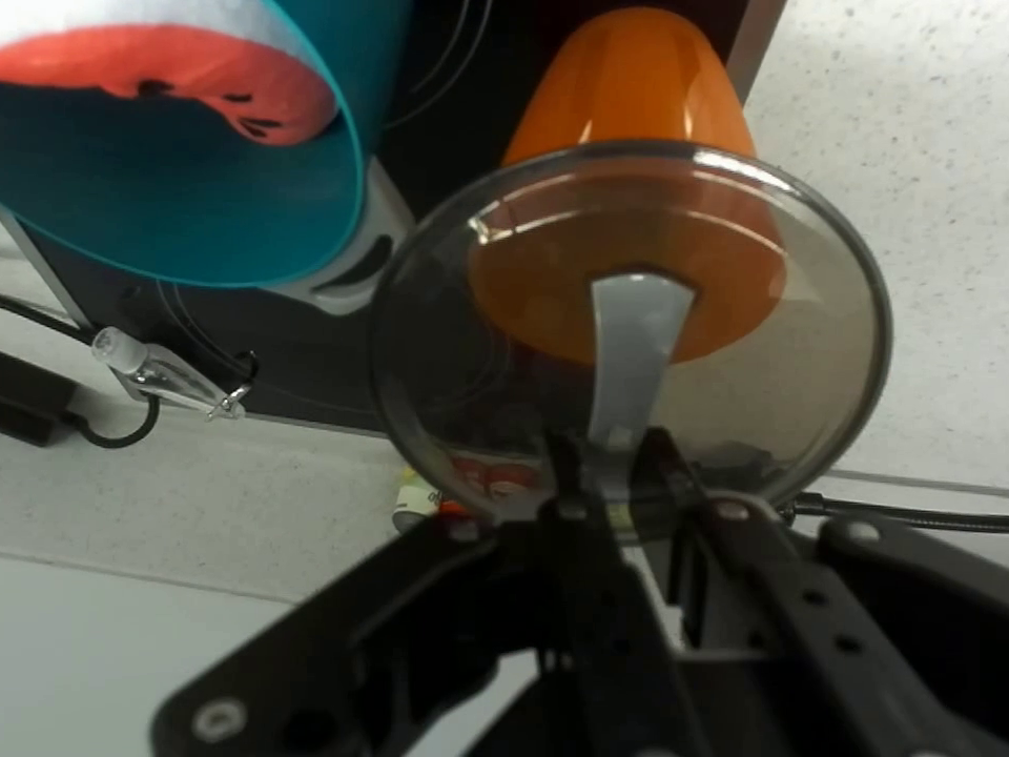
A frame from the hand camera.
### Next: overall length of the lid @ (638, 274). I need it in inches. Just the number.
3.8

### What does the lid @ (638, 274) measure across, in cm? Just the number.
5.7

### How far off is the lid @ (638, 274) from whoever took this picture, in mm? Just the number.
132

